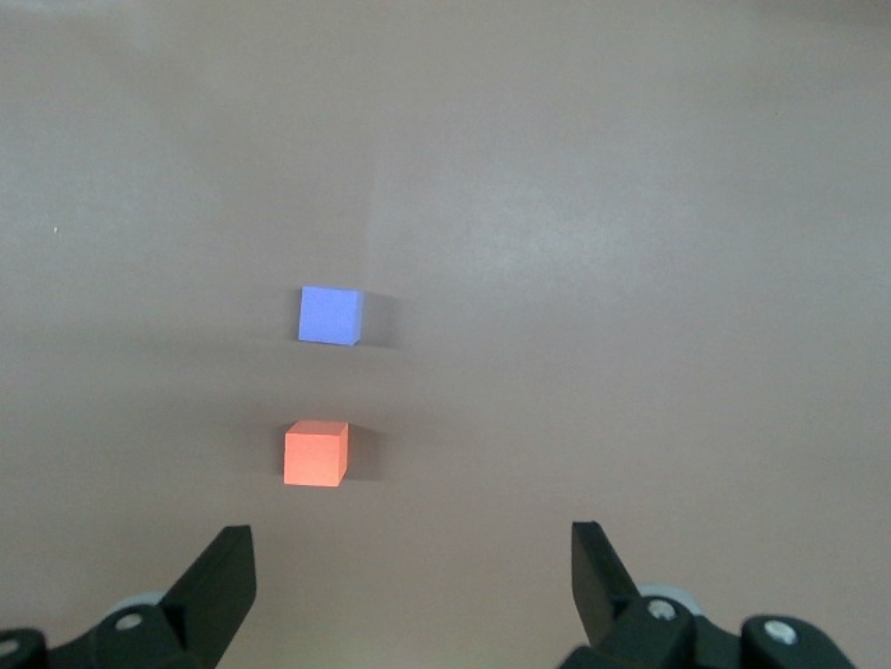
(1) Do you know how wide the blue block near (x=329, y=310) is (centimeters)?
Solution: 6.6
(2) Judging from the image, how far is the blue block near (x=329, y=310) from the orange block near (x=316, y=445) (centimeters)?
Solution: 15.6
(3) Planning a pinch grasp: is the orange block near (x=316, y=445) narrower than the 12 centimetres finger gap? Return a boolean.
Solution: true
